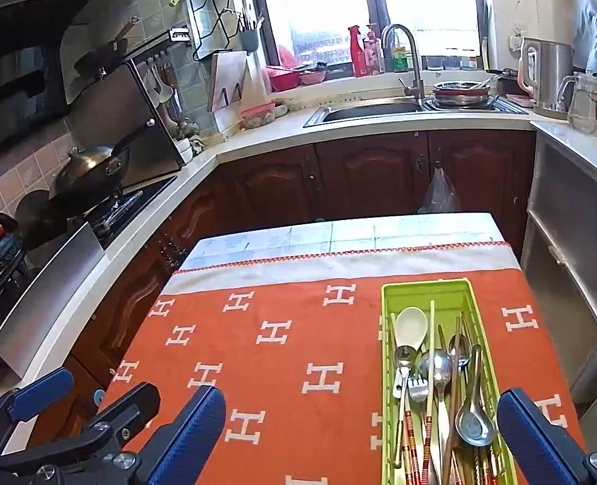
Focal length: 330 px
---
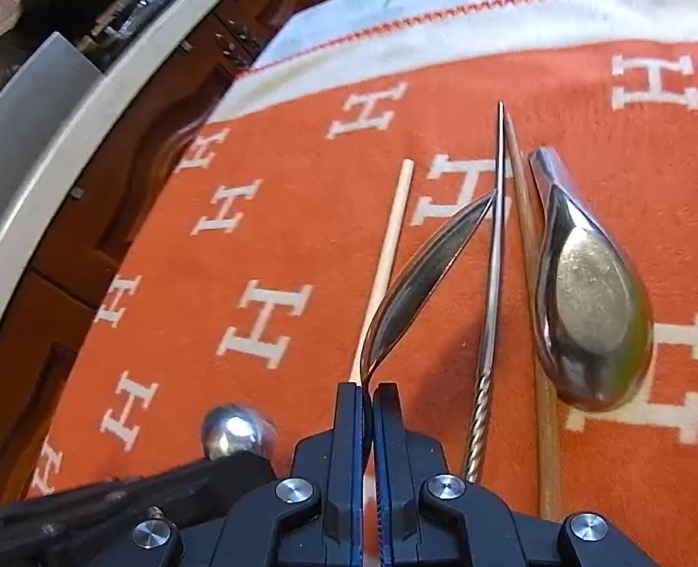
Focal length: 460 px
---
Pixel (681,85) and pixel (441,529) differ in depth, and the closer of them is pixel (441,529).
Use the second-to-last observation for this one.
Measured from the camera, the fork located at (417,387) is 0.32 m away.
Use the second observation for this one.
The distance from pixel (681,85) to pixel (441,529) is 0.22 m.
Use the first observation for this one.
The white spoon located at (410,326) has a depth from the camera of 0.39 m.
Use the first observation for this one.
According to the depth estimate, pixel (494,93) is 1.14 m from the camera.
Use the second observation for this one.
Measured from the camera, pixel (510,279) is 0.17 m away.
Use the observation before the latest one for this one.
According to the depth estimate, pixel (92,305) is 0.56 m from the camera.
